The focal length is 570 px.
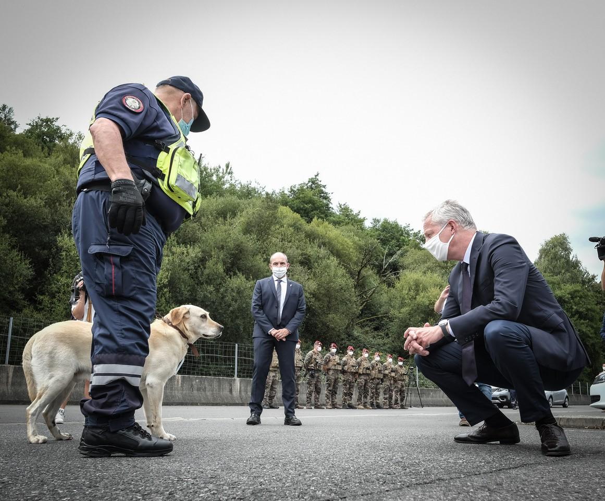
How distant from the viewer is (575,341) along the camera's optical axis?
3.37m

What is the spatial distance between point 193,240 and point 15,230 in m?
9.44

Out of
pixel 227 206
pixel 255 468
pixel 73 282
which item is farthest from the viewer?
pixel 227 206

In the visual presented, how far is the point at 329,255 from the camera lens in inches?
1738

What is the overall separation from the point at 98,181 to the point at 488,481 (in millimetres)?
2422

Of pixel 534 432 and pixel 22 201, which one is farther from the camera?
pixel 22 201

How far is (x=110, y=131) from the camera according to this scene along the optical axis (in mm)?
3113

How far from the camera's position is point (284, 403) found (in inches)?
271

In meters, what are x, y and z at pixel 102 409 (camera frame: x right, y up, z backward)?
(-0.99, -0.79, -2.85)

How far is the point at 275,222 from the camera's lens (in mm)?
41469

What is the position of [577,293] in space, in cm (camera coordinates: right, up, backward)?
(2722, -425, -5662)

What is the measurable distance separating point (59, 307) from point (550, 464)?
24077 millimetres

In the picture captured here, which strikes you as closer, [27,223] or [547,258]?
[27,223]

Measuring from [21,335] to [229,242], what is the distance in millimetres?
20229

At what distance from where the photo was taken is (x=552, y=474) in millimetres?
2334

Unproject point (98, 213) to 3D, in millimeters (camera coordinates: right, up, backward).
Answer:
(-1091, 197, -3064)

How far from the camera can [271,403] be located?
53.5ft

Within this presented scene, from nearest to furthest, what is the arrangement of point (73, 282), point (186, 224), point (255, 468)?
point (255, 468) → point (73, 282) → point (186, 224)

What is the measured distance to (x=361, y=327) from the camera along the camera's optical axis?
162ft

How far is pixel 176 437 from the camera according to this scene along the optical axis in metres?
4.30

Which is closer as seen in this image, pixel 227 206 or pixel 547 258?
pixel 227 206

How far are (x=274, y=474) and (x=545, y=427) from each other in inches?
70.5

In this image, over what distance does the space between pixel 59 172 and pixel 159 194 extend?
109 ft
